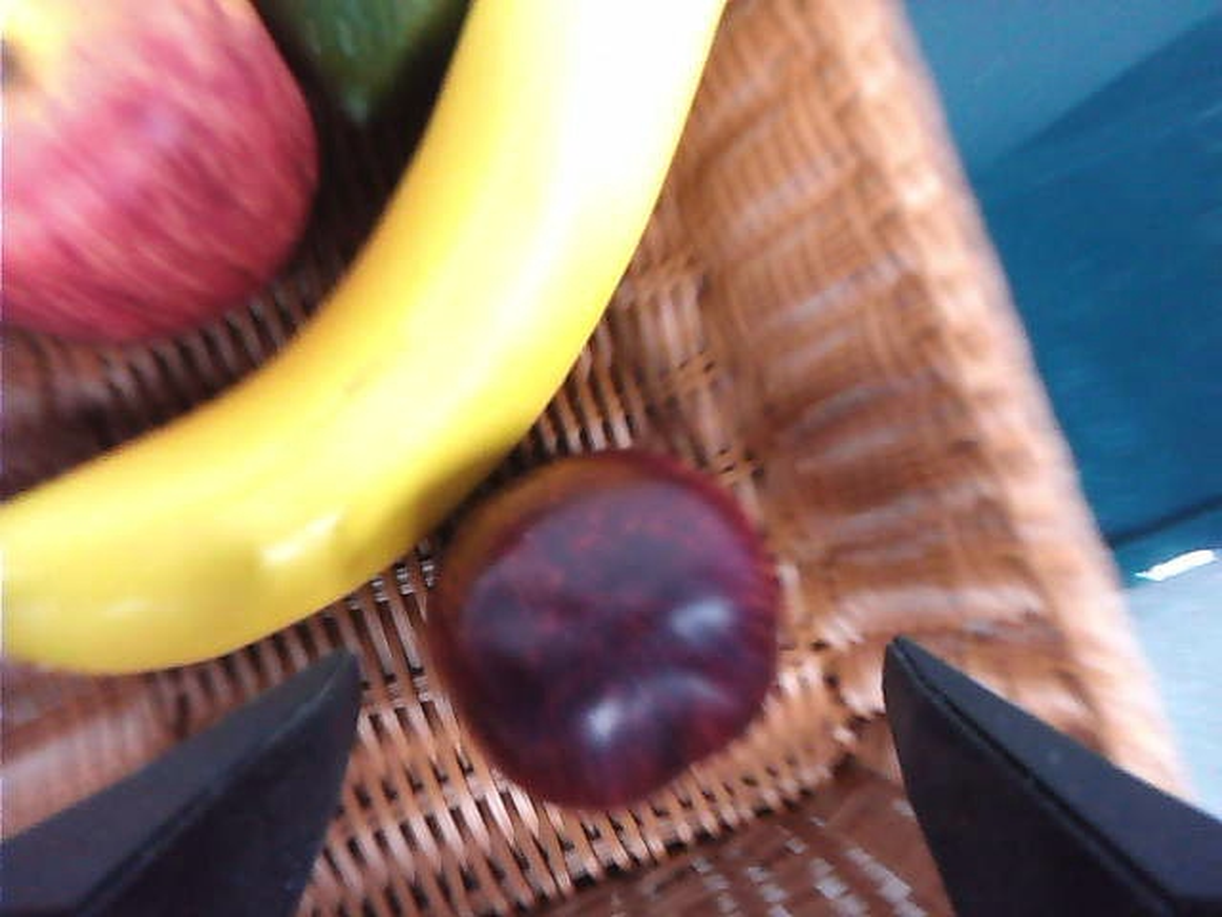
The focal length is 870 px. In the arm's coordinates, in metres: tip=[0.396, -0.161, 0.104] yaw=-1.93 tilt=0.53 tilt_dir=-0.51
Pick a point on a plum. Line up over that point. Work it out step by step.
Plum: pixel (611, 627)
Going straight down, the gripper lands at: (631, 667)
Offset right in the picture ≈ -0.003 m
Offset up in the picture ≈ 0.005 m
Picture right, in the arm's axes = (cos(yaw), sin(yaw)) = (cos(-1.93), sin(-1.93)) = (-0.352, -0.936)
Picture up, in the arm's axes = (-sin(yaw), cos(yaw)) = (0.936, -0.352)
Move = offset right × picture right + offset up × picture up = -0.003 × (-0.352, -0.936) + 0.005 × (0.936, -0.352) = (0.006, 0.001) m
New position = tip + move = (0.396, -0.161) + (0.006, 0.001) = (0.402, -0.160) m
Length of the move = √(0.006² + 0.001²) = 0.006 m
Already lined up (within 0.02 m)? 0.006 < 0.02, so yes
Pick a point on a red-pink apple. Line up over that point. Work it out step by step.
Red-pink apple: pixel (144, 172)
Going straight down, the gripper lands at: (631, 667)
Offset right in the picture ≈ -0.070 m
Offset up in the picture ≈ 0.071 m
Picture right, in the arm's axes = (cos(yaw), sin(yaw)) = (cos(-1.93), sin(-1.93)) = (-0.352, -0.936)
Picture up, in the arm's axes = (-sin(yaw), cos(yaw)) = (0.936, -0.352)
Move = offset right × picture right + offset up × picture up = -0.070 × (-0.352, -0.936) + 0.071 × (0.936, -0.352) = (0.091, 0.041) m
New position = tip + move = (0.396, -0.161) + (0.091, 0.041) = (0.487, -0.120) m
Length of the move = √(0.091² + 0.041²) = 0.100 m
Already lined up (within 0.02 m)? 0.100 ≥ 0.02, so no
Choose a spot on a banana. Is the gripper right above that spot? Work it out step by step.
Banana: pixel (411, 365)
Going straight down, the gripper lands at: (631, 667)
Offset right in the picture ≈ -0.035 m
Offset up in the picture ≈ 0.048 m
Picture right, in the arm's axes = (cos(yaw), sin(yaw)) = (cos(-1.93), sin(-1.93)) = (-0.352, -0.936)
Picture up, in the arm's axes = (-sin(yaw), cos(yaw)) = (0.936, -0.352)
Move = offset right × picture right + offset up × picture up = -0.035 × (-0.352, -0.936) + 0.048 × (0.936, -0.352) = (0.057, 0.016) m
New position = tip + move = (0.396, -0.161) + (0.057, 0.016) = (0.453, -0.145) m
Length of the move = √(0.057² + 0.016²) = 0.059 m
Lined up (within 0.02 m)? 0.059 ≥ 0.02, so no
